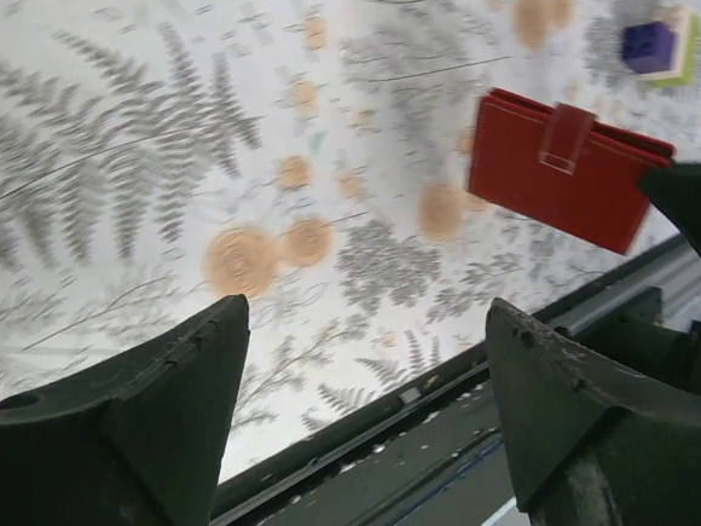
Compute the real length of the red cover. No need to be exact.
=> Approximately 95 mm.
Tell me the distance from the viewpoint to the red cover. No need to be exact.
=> Approximately 272 mm.
